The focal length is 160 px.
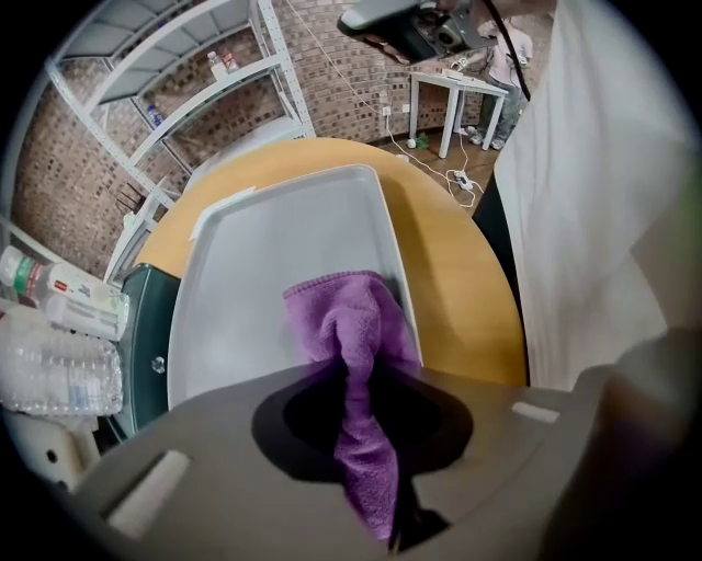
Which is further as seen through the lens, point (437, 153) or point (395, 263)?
point (437, 153)

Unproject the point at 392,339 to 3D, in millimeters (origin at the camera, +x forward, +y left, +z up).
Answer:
(105, -25, -41)

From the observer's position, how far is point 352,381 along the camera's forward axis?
0.294ft

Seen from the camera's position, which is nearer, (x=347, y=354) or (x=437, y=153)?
(x=347, y=354)

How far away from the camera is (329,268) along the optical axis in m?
0.140

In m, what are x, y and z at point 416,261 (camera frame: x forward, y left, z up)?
(0.142, -0.055, 0.015)

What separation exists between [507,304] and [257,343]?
218 millimetres

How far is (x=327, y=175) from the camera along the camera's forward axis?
17.9cm

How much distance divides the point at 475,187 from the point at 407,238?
149.9cm

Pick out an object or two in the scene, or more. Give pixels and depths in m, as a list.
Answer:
- tray (262,262): 0.154 m
- cloth (349,319): 0.098 m

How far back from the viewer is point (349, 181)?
180mm

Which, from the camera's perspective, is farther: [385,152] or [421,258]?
[385,152]

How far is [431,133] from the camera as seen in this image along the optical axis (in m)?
1.437

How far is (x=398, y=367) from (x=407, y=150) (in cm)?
191.0

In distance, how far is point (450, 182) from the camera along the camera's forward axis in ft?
3.734

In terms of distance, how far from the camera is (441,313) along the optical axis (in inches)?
4.73

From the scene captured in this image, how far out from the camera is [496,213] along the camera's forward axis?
16.2 centimetres

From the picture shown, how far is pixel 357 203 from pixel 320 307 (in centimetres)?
11.7
